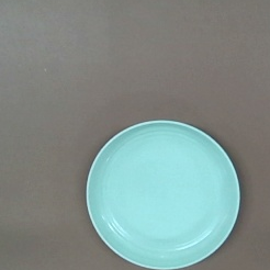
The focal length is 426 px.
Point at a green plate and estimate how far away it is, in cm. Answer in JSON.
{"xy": [162, 196], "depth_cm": 56.8}
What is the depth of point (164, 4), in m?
0.531
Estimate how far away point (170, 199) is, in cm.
56.9
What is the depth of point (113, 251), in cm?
59.1
